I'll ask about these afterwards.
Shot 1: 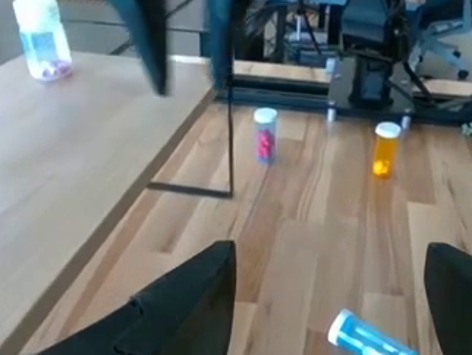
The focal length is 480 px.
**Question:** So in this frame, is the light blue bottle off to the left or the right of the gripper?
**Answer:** Right

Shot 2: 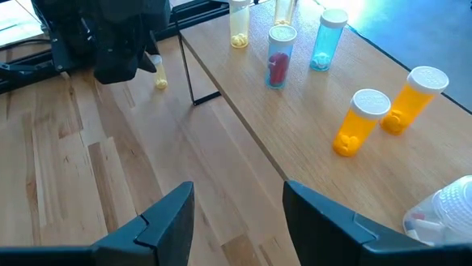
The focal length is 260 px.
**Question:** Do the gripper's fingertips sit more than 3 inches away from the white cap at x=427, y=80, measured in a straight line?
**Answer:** Yes

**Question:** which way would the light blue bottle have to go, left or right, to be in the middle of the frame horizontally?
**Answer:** Left

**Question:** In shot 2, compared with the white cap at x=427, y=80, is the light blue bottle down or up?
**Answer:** Up

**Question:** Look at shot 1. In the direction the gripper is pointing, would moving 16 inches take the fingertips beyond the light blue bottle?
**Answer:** Yes

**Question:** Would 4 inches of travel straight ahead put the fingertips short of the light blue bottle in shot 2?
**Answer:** Yes

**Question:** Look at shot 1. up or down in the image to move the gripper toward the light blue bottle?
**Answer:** Down

